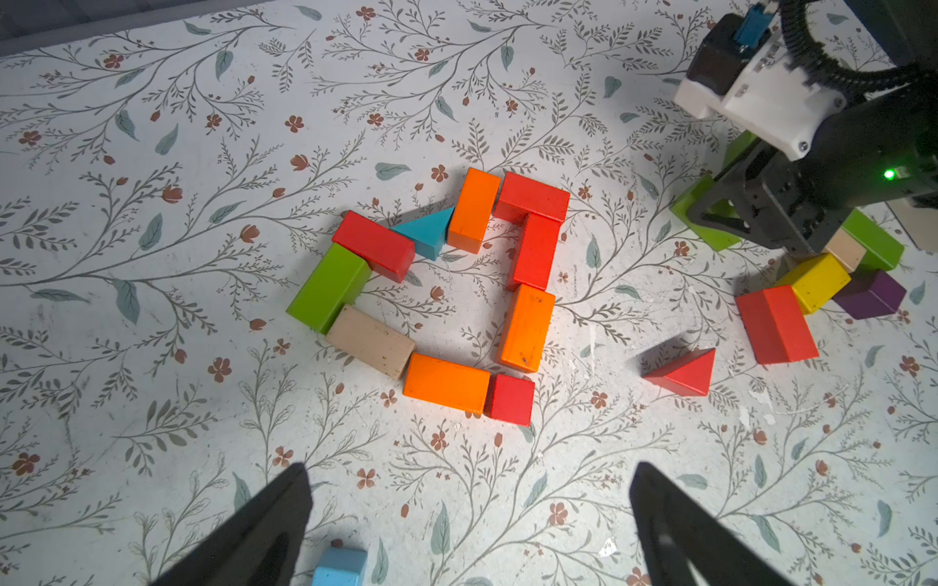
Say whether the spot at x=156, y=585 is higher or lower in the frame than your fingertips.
lower

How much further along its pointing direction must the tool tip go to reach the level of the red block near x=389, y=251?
roughly 18.1 centimeters

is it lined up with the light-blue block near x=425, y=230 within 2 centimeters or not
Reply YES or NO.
NO

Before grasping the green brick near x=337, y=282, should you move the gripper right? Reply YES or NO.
NO

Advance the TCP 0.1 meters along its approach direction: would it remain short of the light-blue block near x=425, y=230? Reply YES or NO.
YES

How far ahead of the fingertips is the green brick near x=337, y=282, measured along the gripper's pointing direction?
roughly 16.0 centimeters

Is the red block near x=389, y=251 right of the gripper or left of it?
left

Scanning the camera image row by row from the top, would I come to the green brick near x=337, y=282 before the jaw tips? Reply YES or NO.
YES

